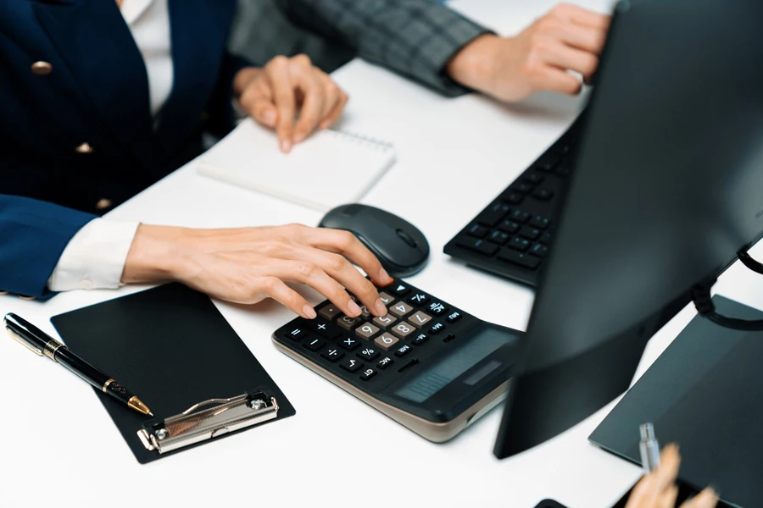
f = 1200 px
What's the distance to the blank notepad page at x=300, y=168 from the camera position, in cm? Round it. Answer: 111 cm
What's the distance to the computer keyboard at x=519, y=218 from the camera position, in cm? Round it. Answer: 101 cm
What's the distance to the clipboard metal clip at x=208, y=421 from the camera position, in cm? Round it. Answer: 83 cm
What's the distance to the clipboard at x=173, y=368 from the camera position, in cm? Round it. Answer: 88 cm
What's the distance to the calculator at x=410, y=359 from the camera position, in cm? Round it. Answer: 87 cm
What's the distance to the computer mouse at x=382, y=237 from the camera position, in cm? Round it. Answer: 98 cm
